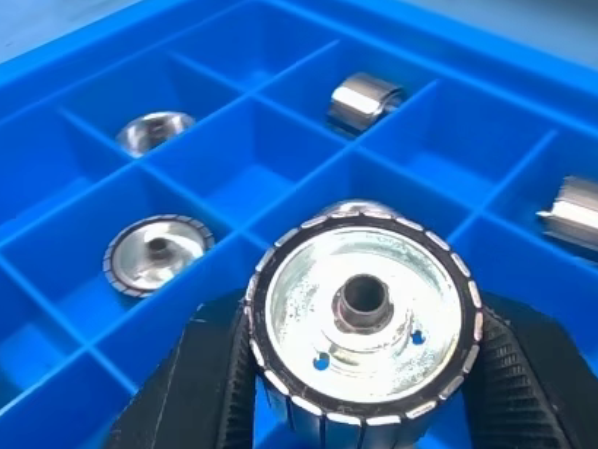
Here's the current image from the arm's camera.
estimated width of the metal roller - 34 millimeters.
